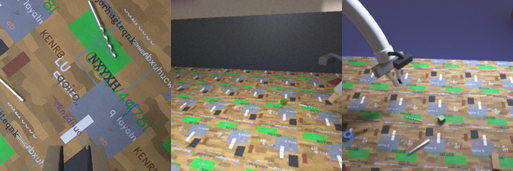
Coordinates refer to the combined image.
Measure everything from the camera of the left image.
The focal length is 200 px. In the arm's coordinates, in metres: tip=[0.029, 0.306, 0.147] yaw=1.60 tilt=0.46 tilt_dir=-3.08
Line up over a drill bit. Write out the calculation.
Drill bit: pixel (100, 27)
Going straight down, the gripper lands at: (76, 124)
Error right in the image ≈ 0.026 m
Error up in the image ≈ 0.100 m
Image right, in the arm's axes = (cos(yaw), sin(yaw)) = (cos(1.60), sin(1.60)) = (-0.029, 1.000)
Image up, in the arm's axes = (-sin(yaw), cos(yaw)) = (-1.000, -0.029)
Move = error right * image right + error up * image up = 0.026 * (-0.029, 1.000) + 0.100 * (-1.000, -0.029) = (-0.101, 0.023) m
Goal = tip + move = (0.029, 0.306) + (-0.101, 0.023) = (-0.072, 0.329) m
Length of the move = sqrt((-0.101)^2 + 0.023^2) = 0.104 m
Lined up before the move (within 0.02 m)? 0.104 >= 0.02, so no
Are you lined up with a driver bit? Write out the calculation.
Driver bit: pixel (6, 85)
Going straight down, the gripper lands at: (76, 124)
Error right in the image ≈ -0.073 m
Error up in the image ≈ 0.041 m
Image right, in the arm's axes = (cos(yaw), sin(yaw)) = (cos(1.60), sin(1.60)) = (-0.029, 1.000)
Image up, in the arm's axes = (-sin(yaw), cos(yaw)) = (-1.000, -0.029)
Move = error right * image right + error up * image up = -0.073 * (-0.029, 1.000) + 0.041 * (-1.000, -0.029) = (-0.039, -0.074) m
Goal = tip + move = (0.029, 0.306) + (-0.039, -0.074) = (-0.010, 0.232) m
Length of the move = sqrt((-0.039)^2 + (-0.074)^2) = 0.084 m
Lined up (within 0.02 m)? 0.084 >= 0.02, so no
